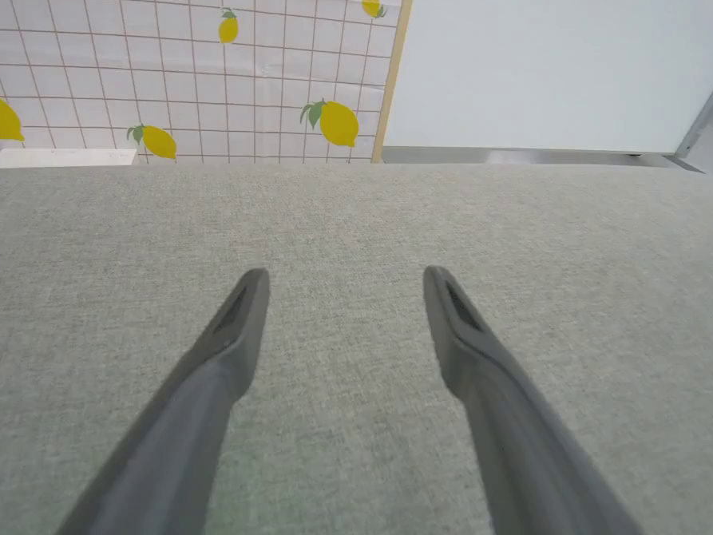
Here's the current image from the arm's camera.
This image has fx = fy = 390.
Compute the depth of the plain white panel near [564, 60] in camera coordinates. 92.7 centimetres.
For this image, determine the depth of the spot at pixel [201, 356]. 8.0 centimetres.
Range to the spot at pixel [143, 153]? 64.2 centimetres.
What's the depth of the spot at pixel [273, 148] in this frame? 70.2 centimetres.
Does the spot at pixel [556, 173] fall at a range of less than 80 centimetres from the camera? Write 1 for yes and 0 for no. 1
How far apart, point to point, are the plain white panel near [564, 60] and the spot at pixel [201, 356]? 111.3 centimetres.
